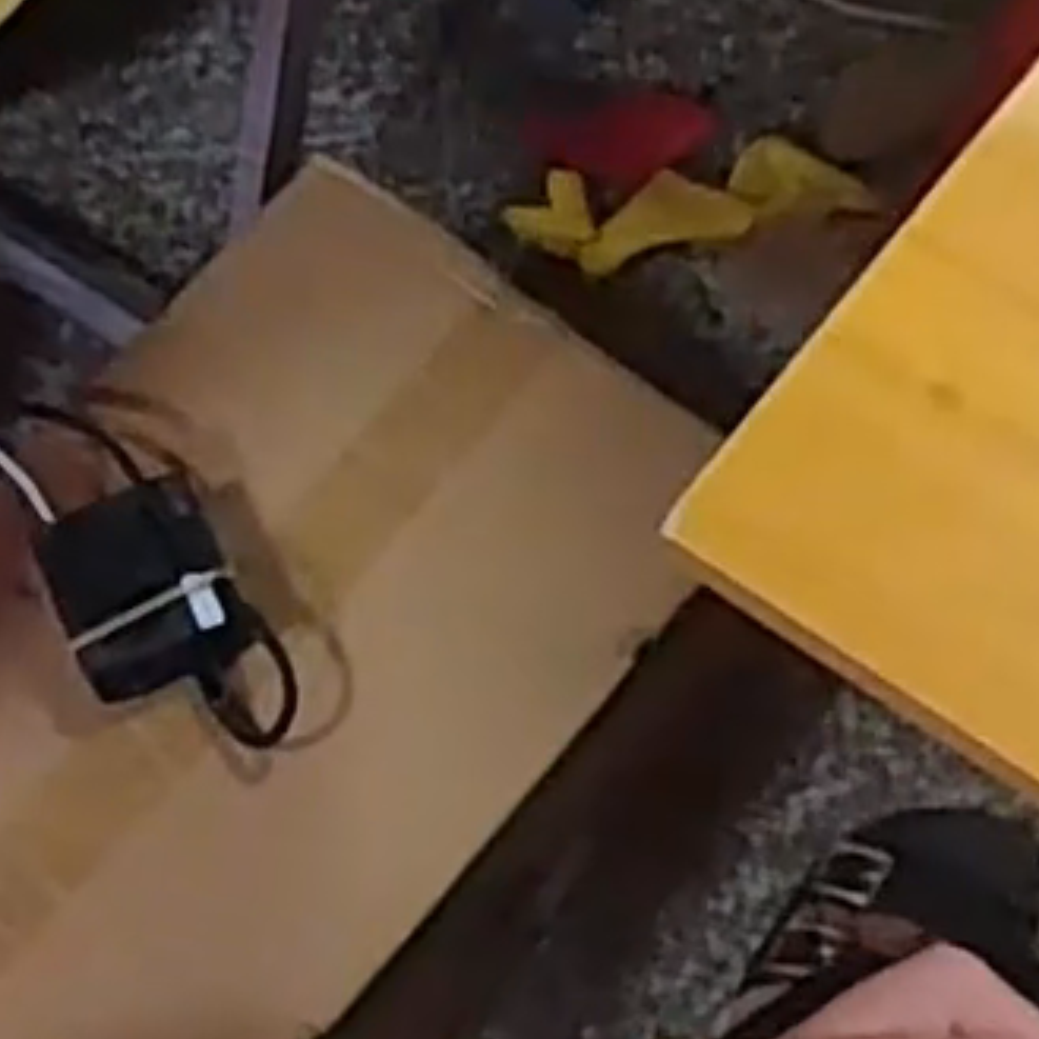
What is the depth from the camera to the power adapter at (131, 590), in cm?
80.7
